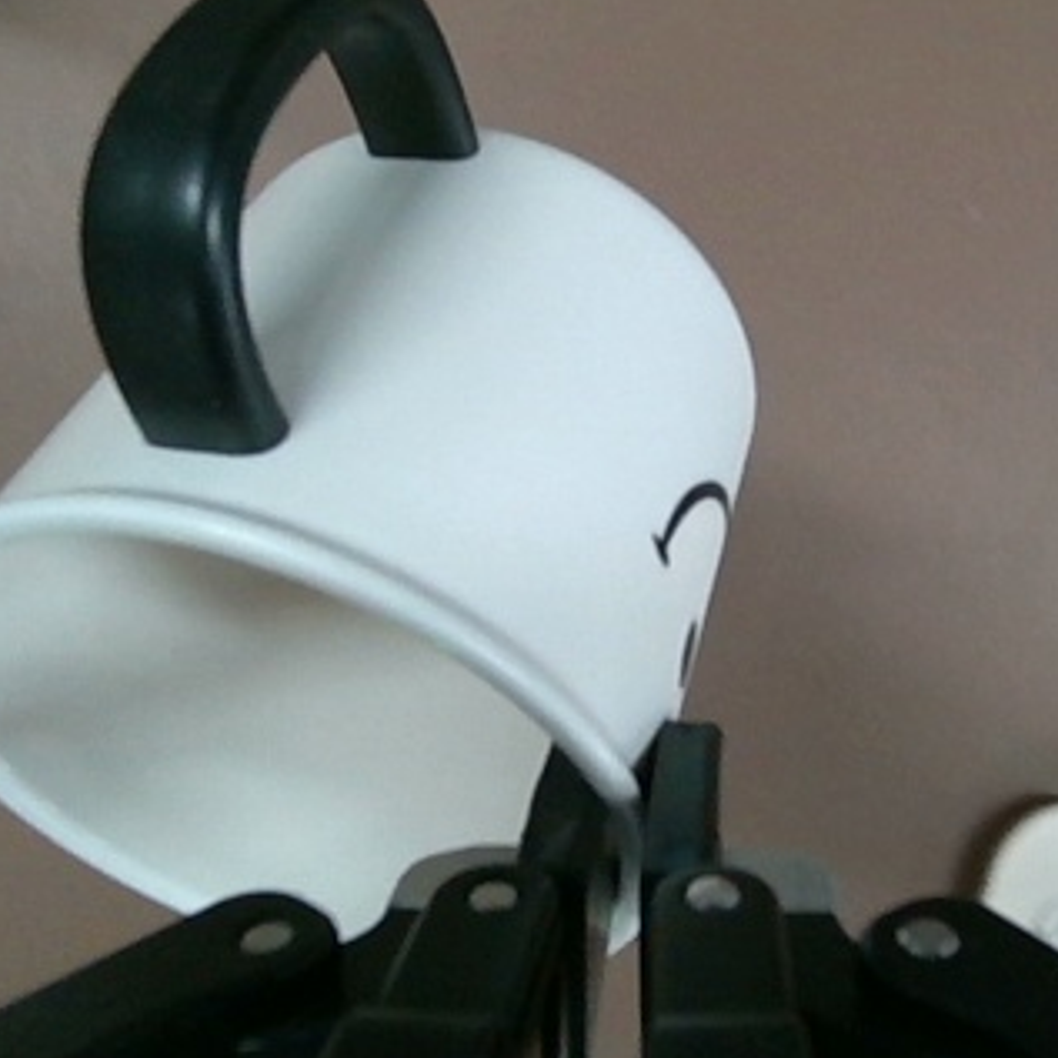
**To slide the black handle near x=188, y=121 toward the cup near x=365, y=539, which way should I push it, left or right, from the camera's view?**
right

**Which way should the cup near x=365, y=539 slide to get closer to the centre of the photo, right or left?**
right

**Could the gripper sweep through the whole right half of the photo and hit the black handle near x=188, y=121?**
no

